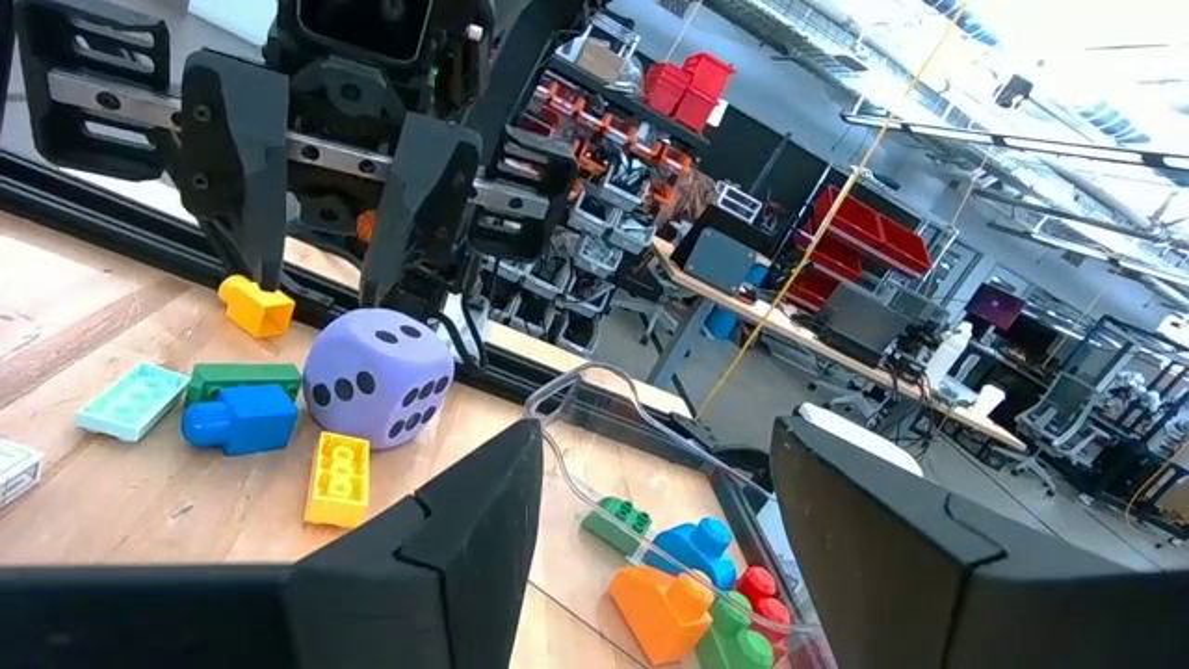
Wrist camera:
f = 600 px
Width across the yellow brick, please. Answer in a sentence.
=> The yellow brick is approximately 3.4 cm in width.
how far between the purple die at pixel (381, 378) and the yellow brick at pixel (339, 476)
Answer in a sentence.
=> As the crow flies, the purple die to the yellow brick is 7.3 cm.
Find the distance between the purple die and the camera. Answer in a sentence.
=> The camera sees the purple die at a depth of 41.4 cm.
